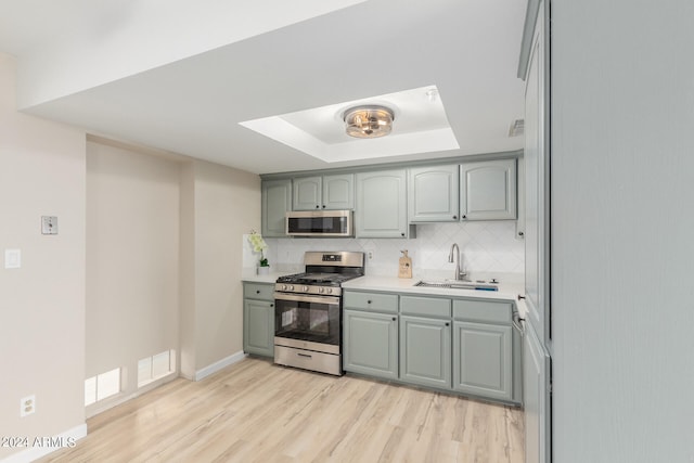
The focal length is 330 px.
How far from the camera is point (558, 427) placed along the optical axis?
742mm

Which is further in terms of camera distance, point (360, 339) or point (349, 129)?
point (360, 339)

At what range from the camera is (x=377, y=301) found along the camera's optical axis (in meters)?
3.08

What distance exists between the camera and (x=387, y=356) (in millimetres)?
3041

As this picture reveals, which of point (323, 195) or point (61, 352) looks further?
point (323, 195)

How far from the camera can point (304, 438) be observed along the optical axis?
2254 millimetres

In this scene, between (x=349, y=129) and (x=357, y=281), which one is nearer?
(x=349, y=129)

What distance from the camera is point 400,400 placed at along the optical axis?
277 centimetres

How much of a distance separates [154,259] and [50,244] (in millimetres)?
972

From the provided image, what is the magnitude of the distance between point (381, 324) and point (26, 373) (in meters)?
2.48

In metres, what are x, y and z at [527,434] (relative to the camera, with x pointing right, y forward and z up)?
(0.75, 1.38, -0.84)

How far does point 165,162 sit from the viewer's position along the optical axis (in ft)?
10.4

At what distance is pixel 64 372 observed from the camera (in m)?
2.20

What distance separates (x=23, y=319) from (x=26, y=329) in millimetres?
65

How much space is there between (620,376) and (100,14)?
2.29 m

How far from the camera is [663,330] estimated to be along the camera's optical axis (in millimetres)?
384

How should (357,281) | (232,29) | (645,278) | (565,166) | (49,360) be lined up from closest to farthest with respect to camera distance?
(645,278) → (565,166) → (232,29) → (49,360) → (357,281)

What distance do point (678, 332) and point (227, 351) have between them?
147 inches

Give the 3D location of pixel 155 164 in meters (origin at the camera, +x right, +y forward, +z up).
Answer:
(-1.77, 3.07, 0.62)

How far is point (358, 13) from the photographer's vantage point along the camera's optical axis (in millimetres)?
1124

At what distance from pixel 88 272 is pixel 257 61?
2.22m

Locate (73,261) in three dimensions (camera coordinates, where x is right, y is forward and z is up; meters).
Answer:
(-1.85, 2.24, -0.20)

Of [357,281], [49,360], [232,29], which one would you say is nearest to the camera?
[232,29]
